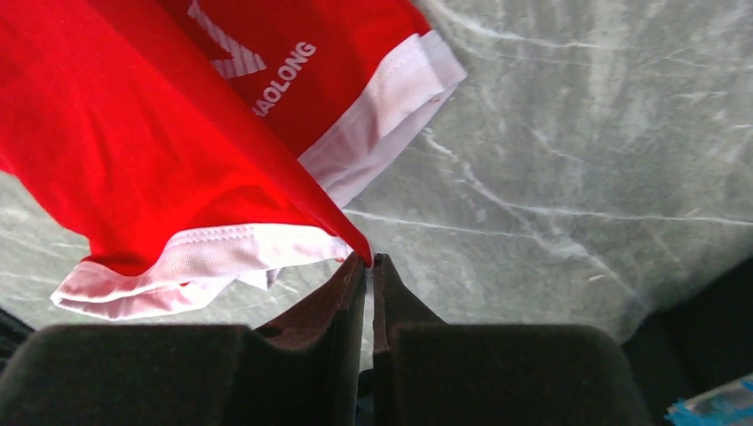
The underwear: still ahead of the fingertips after they advance 8.3 cm in the direction they face? Return a boolean.
False

What is the projected distance from the fingertips to the red fabric located at <139, 151> along the approach direction?
About 3.7 cm

Tell me the sideways offset of the red fabric located at <139, 151> relative to the end effector.
9.4 cm to the left

Is the underwear on the gripper's right or left side?
Left

